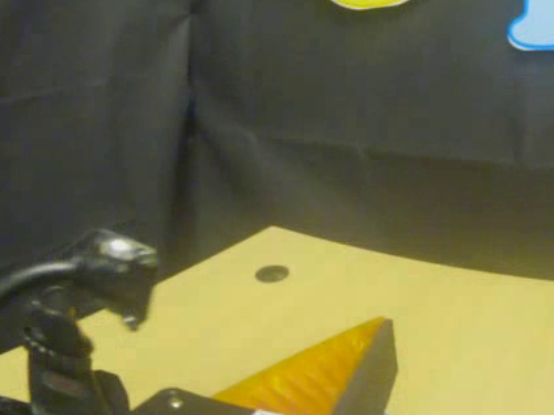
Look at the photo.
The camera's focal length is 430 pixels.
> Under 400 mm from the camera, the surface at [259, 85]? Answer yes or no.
no
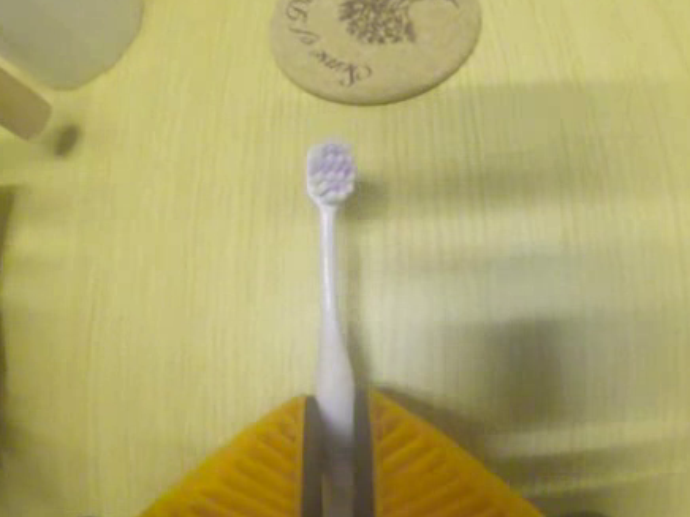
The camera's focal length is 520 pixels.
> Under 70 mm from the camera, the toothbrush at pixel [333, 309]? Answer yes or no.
no
